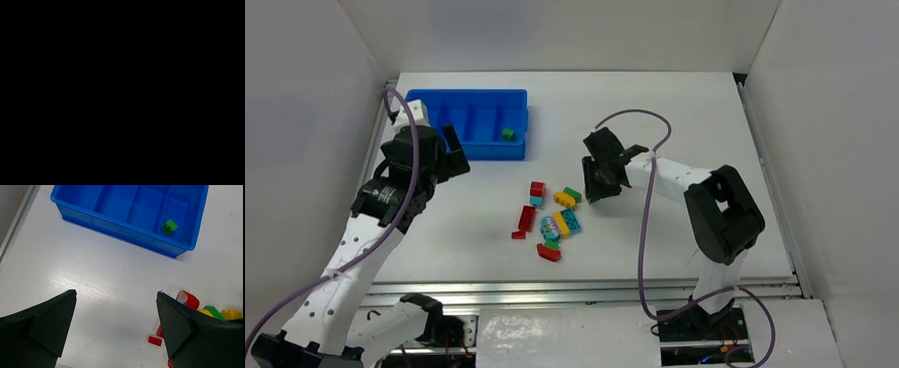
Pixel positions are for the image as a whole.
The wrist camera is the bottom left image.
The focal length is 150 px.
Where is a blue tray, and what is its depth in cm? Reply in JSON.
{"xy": [114, 225], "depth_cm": 34.8}
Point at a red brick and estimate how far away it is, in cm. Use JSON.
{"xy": [186, 299], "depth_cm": 35.6}
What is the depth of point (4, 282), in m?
0.360
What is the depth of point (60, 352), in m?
0.115
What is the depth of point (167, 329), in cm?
11.3
